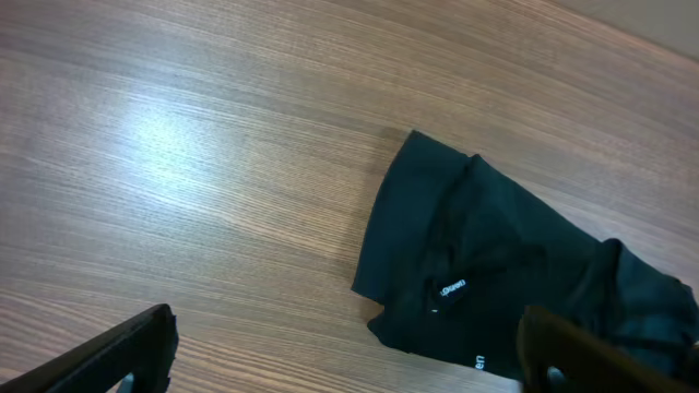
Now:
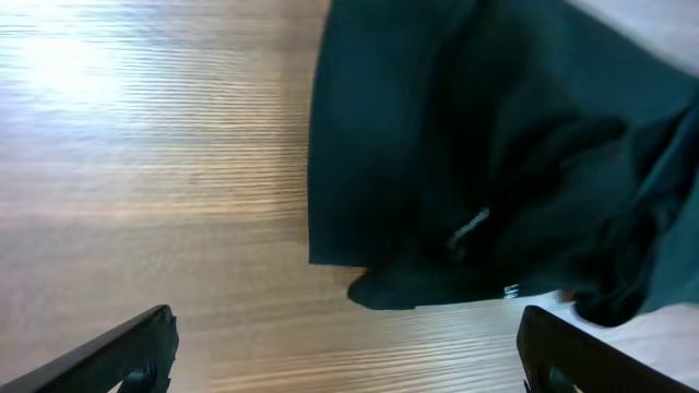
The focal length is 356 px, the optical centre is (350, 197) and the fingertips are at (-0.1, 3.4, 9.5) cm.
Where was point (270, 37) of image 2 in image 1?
[363, 165]
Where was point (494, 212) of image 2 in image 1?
[468, 285]
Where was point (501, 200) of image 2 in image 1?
[471, 275]
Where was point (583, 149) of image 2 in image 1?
[519, 259]
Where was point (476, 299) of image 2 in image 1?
[455, 361]
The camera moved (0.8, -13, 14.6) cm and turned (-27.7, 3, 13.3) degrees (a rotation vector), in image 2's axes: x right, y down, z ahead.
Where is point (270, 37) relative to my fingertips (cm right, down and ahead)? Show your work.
Match in image 1: (363, 165)
Lens distortion: small
With the camera's turn undone = (363, 165) rotated by (27.7, -3, -13.3) degrees = (313, -31)
Parallax in y = -31 - 37 = -68 px
Pixels from centre = -31 - 197 = -228 px
Depth = (focal length · move down - pixels from centre · move ahead) / parallax = (356 · (-13) - (-228) · 14.6) / (-68) = (-4628 - (-3328.8)) / (-68) = -1299.2 / (-68) = 19.1 cm
Right of the camera = (x - centre x) · depth / focal length = (270 - 350) · 19.1 / 356 = -4.3 cm
Down from the camera = (y - centre y) · depth / focal length = (37 - 197) · 19.1 / 356 = -8.6 cm
From the fingertips = (right, down, depth) - fingertips = (-4.3, -8.6, 19.1) - (-0.1, 3.4, 9.5) = (-4.2, -12.0, 9.6) cm
Between the fingers? no
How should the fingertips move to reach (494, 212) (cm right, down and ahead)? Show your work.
Match in image 1: (468, 285)
Lens distortion: small
With the camera's turn undone = (468, 285) rotated by (27.7, -3, -13.3) degrees = (446, 83)
Parallax in y = 83 - 212 = -129 px
Pixels from centre = 83 - 197 = -114 px
Depth = (focal length · move down - pixels from centre · move ahead) / parallax = (356 · (-13) - (-114) · 14.6) / (-129) = (-4628 - (-1664.4)) / (-129) = -2963.6 / (-129) = 23.0 cm
Right of the camera = (x - centre x) · depth / focal length = (494 - 350) · 23.0 / 356 = 9.3 cm
Down from the camera = (y - centre y) · depth / focal length = (212 - 197) · 23.0 / 356 = 1.0 cm
From the fingertips = (right, down, depth) - fingertips = (9.3, 1.0, 23.0) - (-0.1, 3.4, 9.5) = (9.4, -2.4, 13.5) cm
Between the fingers? no
